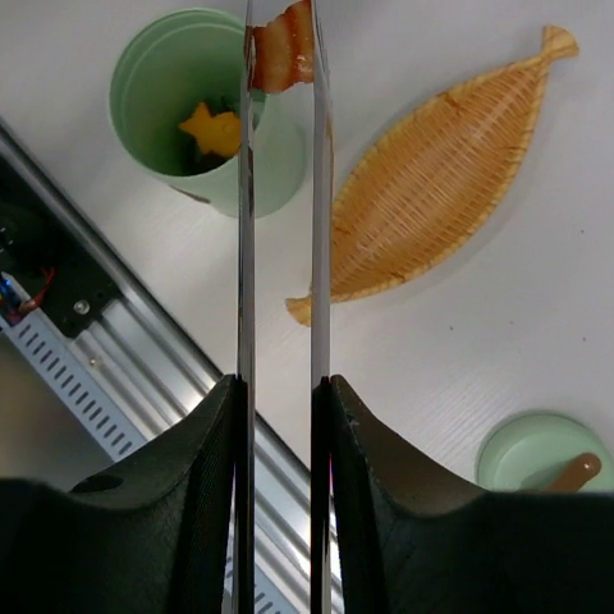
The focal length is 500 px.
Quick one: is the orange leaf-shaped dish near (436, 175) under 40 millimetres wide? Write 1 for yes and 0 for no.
0
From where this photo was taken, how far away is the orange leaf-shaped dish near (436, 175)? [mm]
about 423 millimetres
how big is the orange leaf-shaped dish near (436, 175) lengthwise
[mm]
about 251 millimetres
